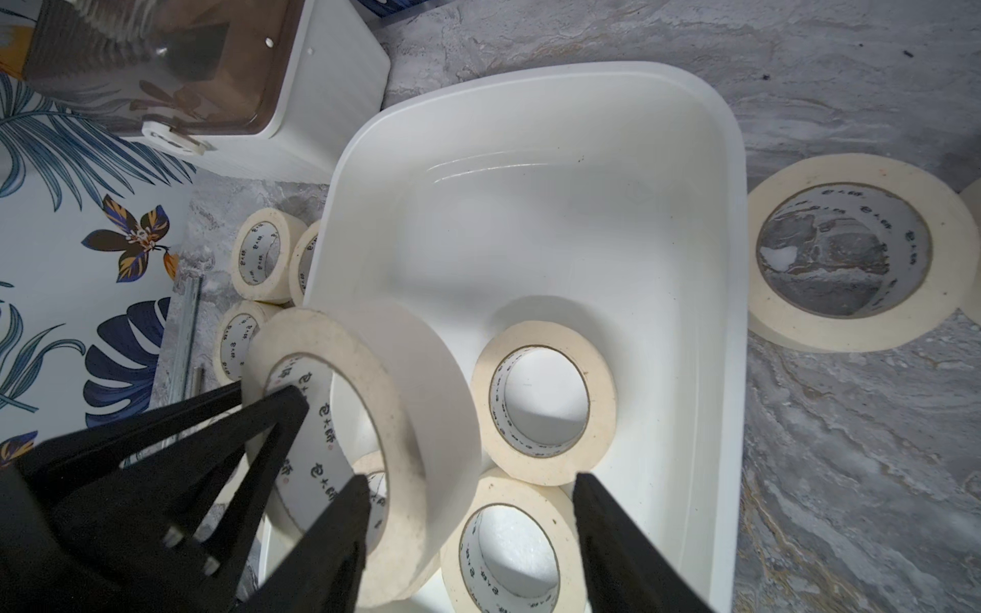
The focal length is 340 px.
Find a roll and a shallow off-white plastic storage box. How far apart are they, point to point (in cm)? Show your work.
Roll: pixel (836, 196), depth ≈ 23.5 cm
Shallow off-white plastic storage box: pixel (546, 192), depth ≈ 33.4 cm
Difference in the image plane ≈ 18.0 cm
Depth difference = 33.4 − 23.5 = 9.9 cm
Distance = √(difference in the image plane² + depth difference²) = √(18.0² + 9.9²) = 20.5 cm
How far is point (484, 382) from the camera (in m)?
0.295
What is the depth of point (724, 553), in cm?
17.1
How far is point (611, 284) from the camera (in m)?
0.296
